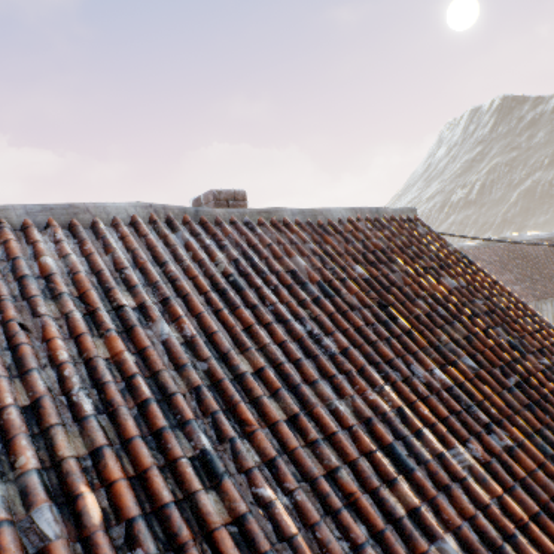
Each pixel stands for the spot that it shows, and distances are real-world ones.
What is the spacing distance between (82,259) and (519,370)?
428 cm

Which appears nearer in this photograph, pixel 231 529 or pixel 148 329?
pixel 231 529

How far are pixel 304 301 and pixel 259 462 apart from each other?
6.06 feet

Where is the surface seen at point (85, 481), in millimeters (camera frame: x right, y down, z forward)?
(-994, 1066, 2332)

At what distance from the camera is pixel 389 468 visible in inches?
123

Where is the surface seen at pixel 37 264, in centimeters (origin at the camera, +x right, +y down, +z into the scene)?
(-181, -8, 355)

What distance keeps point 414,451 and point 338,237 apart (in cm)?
301

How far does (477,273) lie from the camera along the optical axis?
255 inches

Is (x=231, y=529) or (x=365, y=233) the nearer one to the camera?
(x=231, y=529)

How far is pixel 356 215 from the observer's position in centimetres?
653

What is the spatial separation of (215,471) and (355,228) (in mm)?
4245

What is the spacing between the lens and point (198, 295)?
3.94m

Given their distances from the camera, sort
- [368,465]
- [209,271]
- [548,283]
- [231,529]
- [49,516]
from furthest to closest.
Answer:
[548,283]
[209,271]
[368,465]
[231,529]
[49,516]

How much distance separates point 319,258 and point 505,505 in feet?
9.55

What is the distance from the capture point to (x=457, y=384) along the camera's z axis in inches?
170

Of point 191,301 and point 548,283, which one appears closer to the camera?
point 191,301

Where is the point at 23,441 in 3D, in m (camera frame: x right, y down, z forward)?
(-1.33, 0.86, 2.36)

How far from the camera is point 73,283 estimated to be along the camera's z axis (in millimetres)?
3526

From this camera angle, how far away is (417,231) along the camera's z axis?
6912 mm

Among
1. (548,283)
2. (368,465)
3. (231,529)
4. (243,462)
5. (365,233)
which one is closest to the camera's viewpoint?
(231,529)

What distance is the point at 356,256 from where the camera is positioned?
5607 mm

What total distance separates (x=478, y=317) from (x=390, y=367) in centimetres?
190

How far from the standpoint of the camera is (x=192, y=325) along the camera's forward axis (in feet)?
11.9
